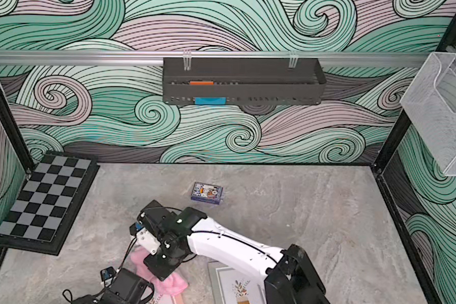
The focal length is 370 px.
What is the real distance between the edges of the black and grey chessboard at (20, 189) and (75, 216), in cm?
20.6
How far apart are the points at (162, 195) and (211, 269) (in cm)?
30.9
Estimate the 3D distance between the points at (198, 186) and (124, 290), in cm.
52.7
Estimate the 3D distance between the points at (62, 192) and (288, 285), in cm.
76.6
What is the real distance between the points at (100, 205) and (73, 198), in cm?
8.5
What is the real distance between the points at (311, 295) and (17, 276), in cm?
74.9
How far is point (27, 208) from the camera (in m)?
1.07
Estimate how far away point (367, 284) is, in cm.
96.3
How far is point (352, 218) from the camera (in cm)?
110.5
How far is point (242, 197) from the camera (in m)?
1.16
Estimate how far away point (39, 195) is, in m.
1.11
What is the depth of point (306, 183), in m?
1.20
